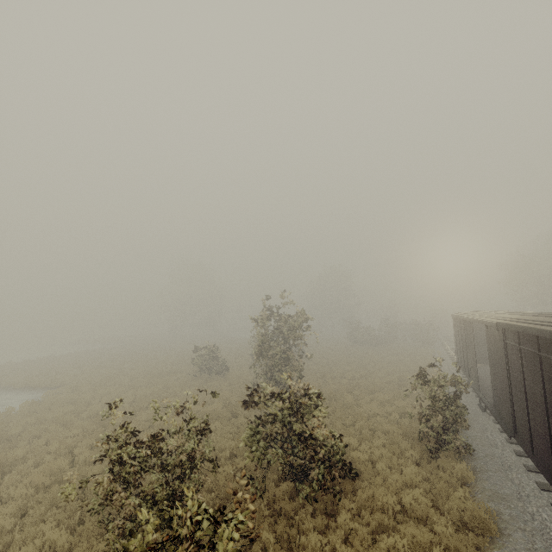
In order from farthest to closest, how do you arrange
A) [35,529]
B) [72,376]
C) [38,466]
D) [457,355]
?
1. [72,376]
2. [457,355]
3. [38,466]
4. [35,529]

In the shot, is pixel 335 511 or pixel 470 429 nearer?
pixel 335 511

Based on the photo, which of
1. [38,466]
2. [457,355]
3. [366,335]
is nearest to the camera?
[38,466]

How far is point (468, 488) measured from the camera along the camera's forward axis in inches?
339

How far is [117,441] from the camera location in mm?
6016

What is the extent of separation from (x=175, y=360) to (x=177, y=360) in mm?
255

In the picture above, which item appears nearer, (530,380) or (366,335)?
(530,380)

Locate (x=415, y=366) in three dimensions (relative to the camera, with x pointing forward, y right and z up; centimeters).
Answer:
(2652, 1338, -866)

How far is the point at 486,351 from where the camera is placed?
1956 cm

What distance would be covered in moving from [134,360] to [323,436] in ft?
103

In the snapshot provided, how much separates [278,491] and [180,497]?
128 inches

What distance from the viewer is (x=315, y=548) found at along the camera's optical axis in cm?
669

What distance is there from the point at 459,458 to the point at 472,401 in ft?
22.1

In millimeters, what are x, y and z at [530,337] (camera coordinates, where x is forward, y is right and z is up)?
(6938, 6406, -1550)

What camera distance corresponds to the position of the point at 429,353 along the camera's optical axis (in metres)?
32.4

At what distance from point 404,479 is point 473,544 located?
2279 millimetres

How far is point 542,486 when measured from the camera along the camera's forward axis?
26.6ft

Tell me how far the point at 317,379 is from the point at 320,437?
14.8 meters

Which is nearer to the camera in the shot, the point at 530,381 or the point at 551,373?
the point at 551,373

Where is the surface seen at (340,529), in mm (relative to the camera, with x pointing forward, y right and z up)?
(7328, 1706, -6721)

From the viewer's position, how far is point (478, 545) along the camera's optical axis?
22.2ft

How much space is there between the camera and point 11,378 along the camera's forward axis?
24.5 m
